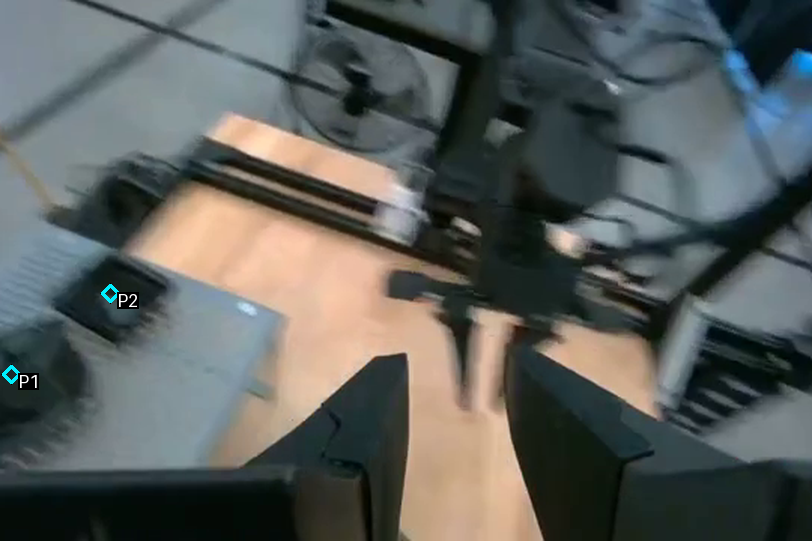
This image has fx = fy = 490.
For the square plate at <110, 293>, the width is 0.06 m.
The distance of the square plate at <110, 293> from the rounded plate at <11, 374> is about 0.09 m.
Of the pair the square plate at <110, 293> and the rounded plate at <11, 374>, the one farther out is the square plate.
